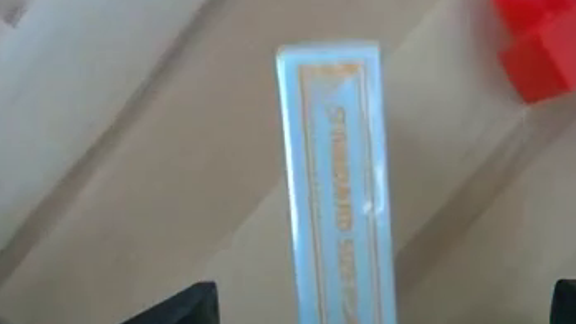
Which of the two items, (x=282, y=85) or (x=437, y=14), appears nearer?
(x=282, y=85)

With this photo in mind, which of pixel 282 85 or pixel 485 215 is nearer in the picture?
pixel 282 85

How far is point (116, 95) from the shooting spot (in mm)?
167

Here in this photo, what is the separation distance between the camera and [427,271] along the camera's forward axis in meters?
0.169

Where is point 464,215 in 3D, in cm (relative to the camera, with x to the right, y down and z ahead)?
(5.6, 1.7, 16.6)

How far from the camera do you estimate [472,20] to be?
0.160 metres

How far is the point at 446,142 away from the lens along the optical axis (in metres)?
0.164

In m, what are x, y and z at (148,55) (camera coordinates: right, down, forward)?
(-0.040, -0.031, 0.166)

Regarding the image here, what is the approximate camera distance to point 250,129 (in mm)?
167

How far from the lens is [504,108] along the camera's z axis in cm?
16.2

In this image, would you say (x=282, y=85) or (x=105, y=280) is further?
(x=105, y=280)

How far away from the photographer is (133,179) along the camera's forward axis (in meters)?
0.170

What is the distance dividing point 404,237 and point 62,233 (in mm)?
107

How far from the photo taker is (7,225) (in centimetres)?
17.3

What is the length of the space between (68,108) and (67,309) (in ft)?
0.209

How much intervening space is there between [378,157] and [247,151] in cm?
7.5

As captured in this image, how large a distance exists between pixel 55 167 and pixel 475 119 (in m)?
0.129

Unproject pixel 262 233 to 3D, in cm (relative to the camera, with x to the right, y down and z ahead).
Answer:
(-0.8, 2.3, 17.0)

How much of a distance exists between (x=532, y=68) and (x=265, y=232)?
0.092m

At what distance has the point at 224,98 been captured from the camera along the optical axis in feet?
0.544

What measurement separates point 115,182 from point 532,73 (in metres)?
0.127
